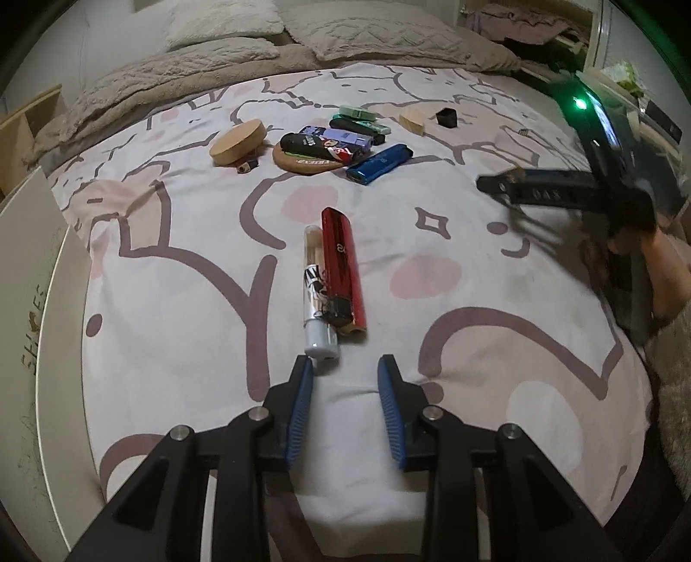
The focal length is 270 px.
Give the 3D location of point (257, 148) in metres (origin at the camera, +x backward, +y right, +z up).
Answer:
(-0.247, -0.093, 0.162)

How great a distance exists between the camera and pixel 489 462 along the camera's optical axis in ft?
0.20

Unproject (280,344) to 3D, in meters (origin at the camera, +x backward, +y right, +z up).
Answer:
(-0.128, -0.031, -0.024)

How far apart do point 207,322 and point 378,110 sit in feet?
1.19

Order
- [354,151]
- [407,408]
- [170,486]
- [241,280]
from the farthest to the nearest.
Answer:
[354,151] → [241,280] → [407,408] → [170,486]

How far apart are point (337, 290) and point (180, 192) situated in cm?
20.4

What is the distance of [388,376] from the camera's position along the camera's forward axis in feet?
0.34

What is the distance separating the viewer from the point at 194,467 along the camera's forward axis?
0.06m

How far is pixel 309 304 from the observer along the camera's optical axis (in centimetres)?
12.5

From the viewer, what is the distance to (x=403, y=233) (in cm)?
16.9

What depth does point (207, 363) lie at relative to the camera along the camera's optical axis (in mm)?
122

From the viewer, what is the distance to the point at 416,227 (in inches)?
6.79

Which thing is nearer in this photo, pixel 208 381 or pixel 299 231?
pixel 208 381

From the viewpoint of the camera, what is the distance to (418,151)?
0.24m

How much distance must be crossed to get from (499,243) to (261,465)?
0.19m

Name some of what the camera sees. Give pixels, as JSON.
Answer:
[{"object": "rumpled blanket", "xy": [182, 74]}]

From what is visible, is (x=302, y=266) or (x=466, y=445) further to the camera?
(x=302, y=266)

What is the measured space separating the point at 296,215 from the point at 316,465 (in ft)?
0.51
